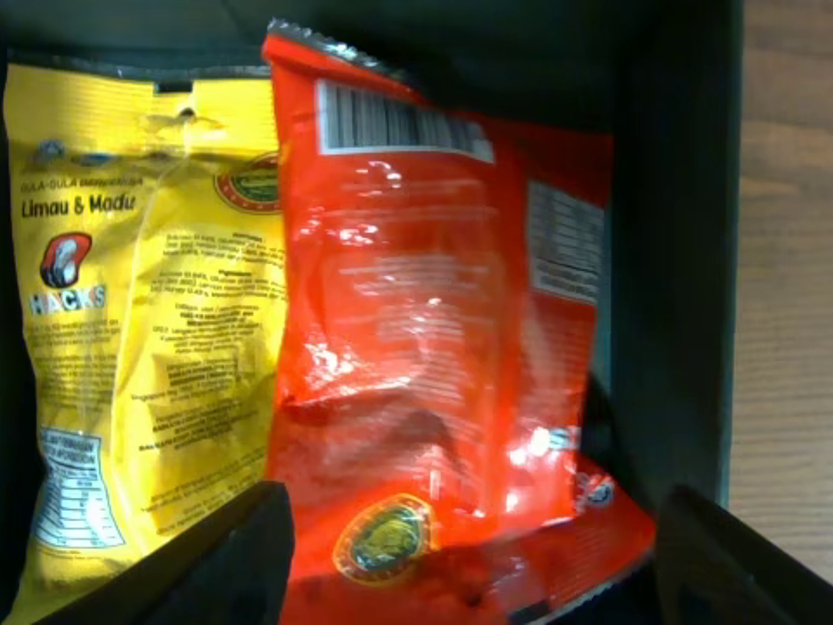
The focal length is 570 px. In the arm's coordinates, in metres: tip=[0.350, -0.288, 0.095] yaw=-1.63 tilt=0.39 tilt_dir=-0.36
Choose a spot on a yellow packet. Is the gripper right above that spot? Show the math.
Yellow packet: pixel (146, 219)
Where the gripper would land: (441, 427)
Error right in the picture ≈ -0.078 m
Error up in the picture ≈ 0.053 m
Picture right, in the arm's axes = (cos(yaw), sin(yaw)) = (cos(-1.63), sin(-1.63)) = (-0.059, -0.998)
Picture up, in the arm's axes = (-sin(yaw), cos(yaw)) = (0.998, -0.059)
Move = error right × picture right + error up × picture up = -0.078 × (-0.059, -0.998) + 0.053 × (0.998, -0.059) = (0.057, 0.075) m
Target = tip + move = (0.350, -0.288) + (0.057, 0.075) = (0.407, -0.213) m
Length of the move = √(0.057² + 0.075²) = 0.094 m
Lined up (within 0.02 m)? 0.094 ≥ 0.02, so no
